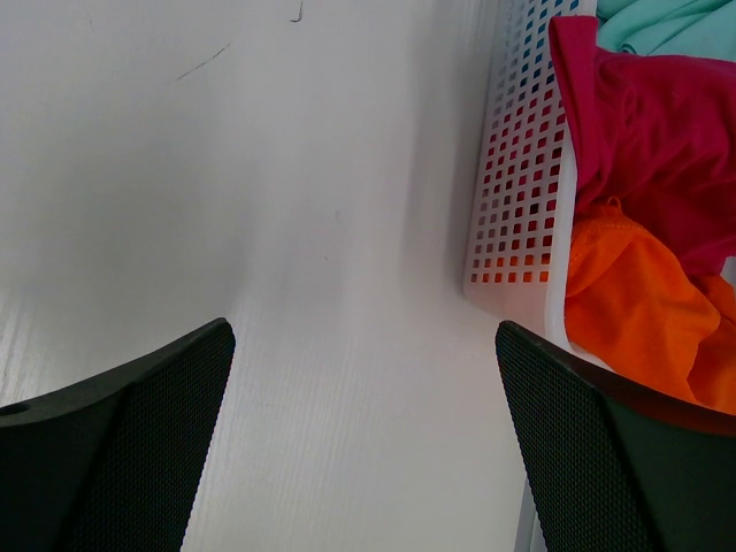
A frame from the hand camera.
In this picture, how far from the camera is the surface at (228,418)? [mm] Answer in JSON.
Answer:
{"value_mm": 246}
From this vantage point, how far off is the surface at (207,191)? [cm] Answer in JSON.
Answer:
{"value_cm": 23.7}
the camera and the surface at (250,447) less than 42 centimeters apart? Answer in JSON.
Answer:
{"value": true}
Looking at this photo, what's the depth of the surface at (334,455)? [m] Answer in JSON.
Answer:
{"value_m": 0.283}
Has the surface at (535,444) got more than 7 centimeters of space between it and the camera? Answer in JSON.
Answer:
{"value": true}
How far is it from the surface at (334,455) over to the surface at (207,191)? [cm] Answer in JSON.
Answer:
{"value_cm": 17.7}
